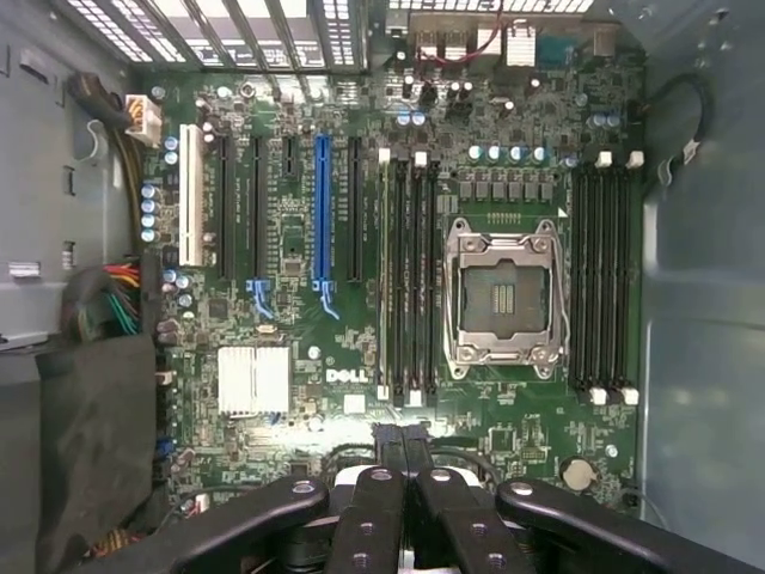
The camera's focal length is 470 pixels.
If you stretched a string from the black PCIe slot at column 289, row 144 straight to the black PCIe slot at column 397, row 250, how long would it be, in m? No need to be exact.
0.10

